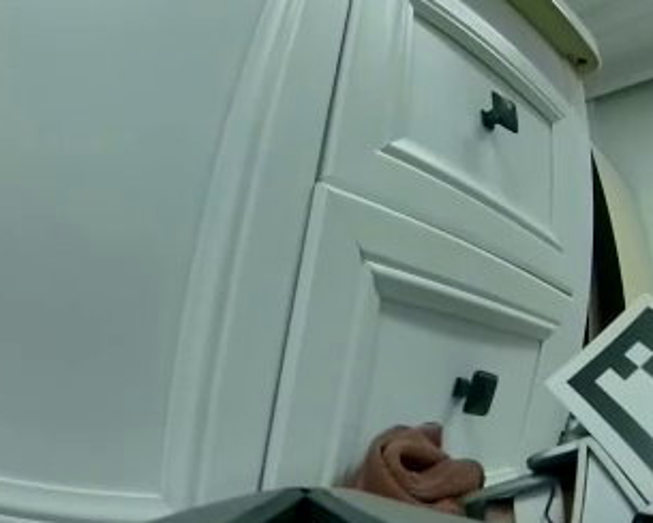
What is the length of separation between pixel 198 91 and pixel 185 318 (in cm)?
11.5

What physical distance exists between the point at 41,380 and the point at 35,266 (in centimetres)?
5.1

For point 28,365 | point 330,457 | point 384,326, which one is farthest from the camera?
point 384,326

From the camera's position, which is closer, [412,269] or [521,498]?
[521,498]

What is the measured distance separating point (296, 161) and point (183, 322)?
9.9 cm

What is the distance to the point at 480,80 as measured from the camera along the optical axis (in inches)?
10.40

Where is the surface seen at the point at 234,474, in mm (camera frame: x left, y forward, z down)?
(45, 132, 104)

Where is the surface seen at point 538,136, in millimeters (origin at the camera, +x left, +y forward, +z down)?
(-211, 297, -132)

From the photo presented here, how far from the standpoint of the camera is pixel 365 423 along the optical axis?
0.564 feet

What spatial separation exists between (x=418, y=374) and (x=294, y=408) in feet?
0.289

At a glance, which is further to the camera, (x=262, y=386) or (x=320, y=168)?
(x=320, y=168)

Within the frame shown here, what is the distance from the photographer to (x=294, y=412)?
0.148 meters

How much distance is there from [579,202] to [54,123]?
1.475 ft

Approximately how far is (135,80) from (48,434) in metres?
0.175

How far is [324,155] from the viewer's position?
6.97 inches

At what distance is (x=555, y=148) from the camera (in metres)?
0.307

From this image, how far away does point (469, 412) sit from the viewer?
0.654ft

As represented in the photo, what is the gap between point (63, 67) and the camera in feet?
0.406

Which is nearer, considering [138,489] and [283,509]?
[283,509]

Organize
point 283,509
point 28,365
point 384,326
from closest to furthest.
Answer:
point 283,509
point 28,365
point 384,326

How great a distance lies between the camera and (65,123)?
123 millimetres

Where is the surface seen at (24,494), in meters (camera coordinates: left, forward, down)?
(0.144, 0.089, 0.104)

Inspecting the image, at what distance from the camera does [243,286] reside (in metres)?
0.147
